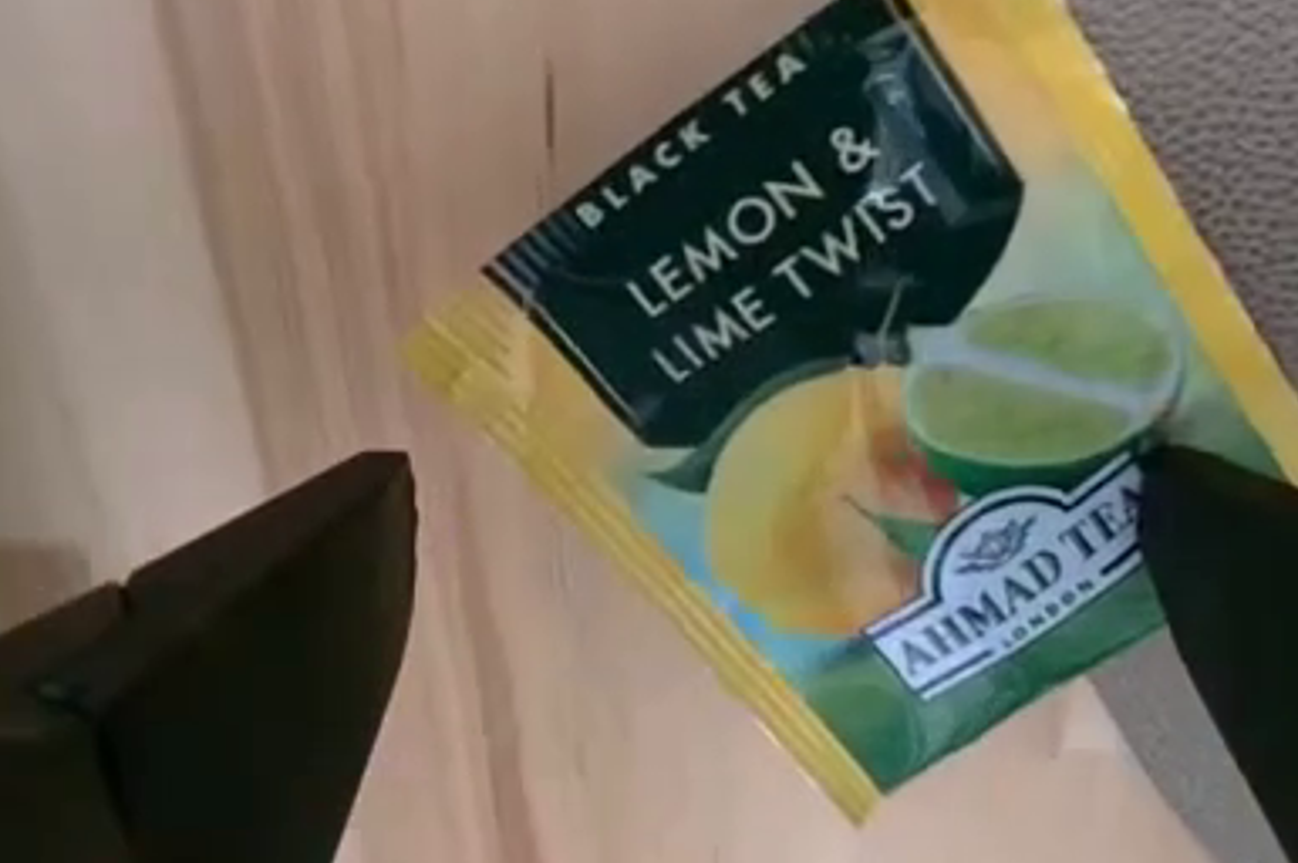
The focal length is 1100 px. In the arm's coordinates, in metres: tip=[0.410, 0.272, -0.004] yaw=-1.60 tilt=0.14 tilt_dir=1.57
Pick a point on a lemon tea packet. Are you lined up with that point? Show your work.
Lemon tea packet: at (861, 389)
Where the gripper would land: (794, 503)
Gap right in the image ≈ 0.007 m
Gap up in the image ≈ 0.014 m
Image right, in the arm's axes = (cos(yaw), sin(yaw)) = (cos(-1.60), sin(-1.60)) = (-0.029, -1.000)
Image up, in the arm's axes = (-sin(yaw), cos(yaw)) = (1.000, -0.029)
Move = gap right × image right + gap up × image up = 0.007 × (-0.029, -1.000) + 0.014 × (1.000, -0.029) = (0.014, -0.007) m
Target = tip + move = (0.410, 0.272) + (0.014, -0.007) = (0.424, 0.265) m
Distance to move = √(0.014² + (-0.007)²) = 0.016 m
Lined up (within 0.02 m)? 0.016 < 0.02, so yes
